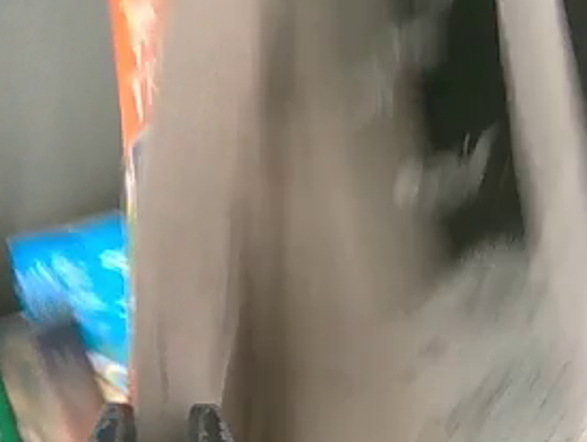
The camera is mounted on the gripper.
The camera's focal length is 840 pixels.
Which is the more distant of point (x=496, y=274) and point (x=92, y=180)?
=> point (x=92, y=180)
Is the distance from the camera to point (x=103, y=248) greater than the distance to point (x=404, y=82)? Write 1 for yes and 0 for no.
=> 1
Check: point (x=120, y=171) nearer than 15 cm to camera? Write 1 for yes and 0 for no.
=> 0
